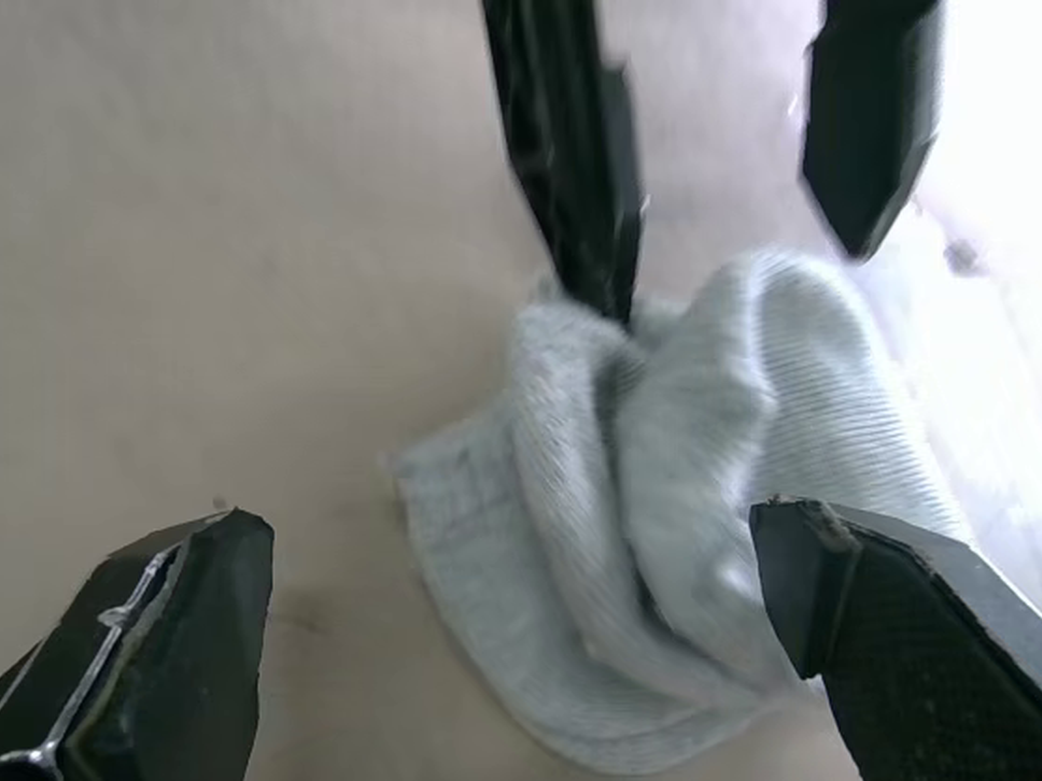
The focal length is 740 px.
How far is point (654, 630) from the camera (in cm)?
11.7
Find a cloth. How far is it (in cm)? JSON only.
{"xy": [577, 527], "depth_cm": 11.2}
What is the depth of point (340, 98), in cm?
15.8
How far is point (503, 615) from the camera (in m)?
0.128
